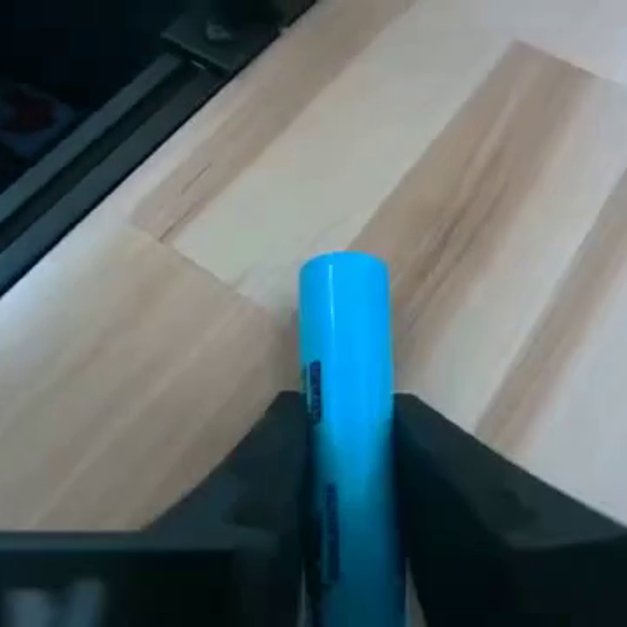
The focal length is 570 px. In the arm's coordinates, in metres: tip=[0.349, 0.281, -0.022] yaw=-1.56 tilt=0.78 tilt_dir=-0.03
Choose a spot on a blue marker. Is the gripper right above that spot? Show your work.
Blue marker: pixel (343, 377)
Where the gripper would land: (353, 412)
Error right in the image ≈ -0.004 m
Error up in the image ≈ 0.002 m
Image right, in the arm's axes = (cos(yaw), sin(yaw)) = (cos(-1.56), sin(-1.56)) = (0.011, -1.000)
Image up, in the arm's axes = (-sin(yaw), cos(yaw)) = (1.000, 0.011)
Move = error right × image right + error up × image up = -0.004 × (0.011, -1.000) + 0.002 × (1.000, 0.011) = (0.002, 0.004) m
Goal = tip + move = (0.349, 0.281) + (0.002, 0.004) = (0.351, 0.285) m
Length of the move = √(0.002² + 0.004²) = 0.004 m
Lined up (within 0.02 m)? 0.004 < 0.02, so yes
